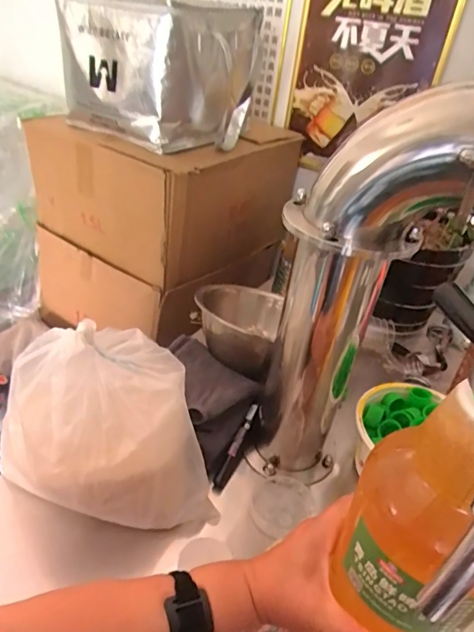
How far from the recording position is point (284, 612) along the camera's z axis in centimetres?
36.5

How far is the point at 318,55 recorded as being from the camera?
111.1cm

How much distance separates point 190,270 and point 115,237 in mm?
214

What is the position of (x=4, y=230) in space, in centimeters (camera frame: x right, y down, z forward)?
(-64.5, -23.7, 125.7)

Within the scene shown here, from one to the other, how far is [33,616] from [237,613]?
16.0 centimetres

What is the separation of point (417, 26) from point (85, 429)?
1.039 meters

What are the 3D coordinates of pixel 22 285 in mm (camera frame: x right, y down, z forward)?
(-632, -91, 1329)

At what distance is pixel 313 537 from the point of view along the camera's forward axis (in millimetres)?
399

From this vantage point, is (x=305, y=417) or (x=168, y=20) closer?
(x=305, y=417)

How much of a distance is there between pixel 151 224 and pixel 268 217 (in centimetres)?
31.5

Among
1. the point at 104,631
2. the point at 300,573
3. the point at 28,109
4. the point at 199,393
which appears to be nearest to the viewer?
the point at 104,631

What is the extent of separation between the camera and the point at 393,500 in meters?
0.311

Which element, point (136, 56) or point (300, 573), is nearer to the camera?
point (300, 573)

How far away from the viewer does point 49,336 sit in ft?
1.696

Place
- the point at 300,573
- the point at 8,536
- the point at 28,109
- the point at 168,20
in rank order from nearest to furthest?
the point at 300,573 → the point at 8,536 → the point at 168,20 → the point at 28,109

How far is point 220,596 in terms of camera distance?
0.379 meters

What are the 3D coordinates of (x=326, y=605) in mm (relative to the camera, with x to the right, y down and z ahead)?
(72, 233, 359)

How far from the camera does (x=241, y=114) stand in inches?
37.54

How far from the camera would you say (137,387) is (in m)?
0.494

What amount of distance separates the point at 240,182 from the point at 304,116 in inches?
12.93

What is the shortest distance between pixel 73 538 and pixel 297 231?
1.487 ft

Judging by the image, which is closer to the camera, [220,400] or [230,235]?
[220,400]

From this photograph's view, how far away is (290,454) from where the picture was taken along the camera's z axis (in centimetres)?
63.6
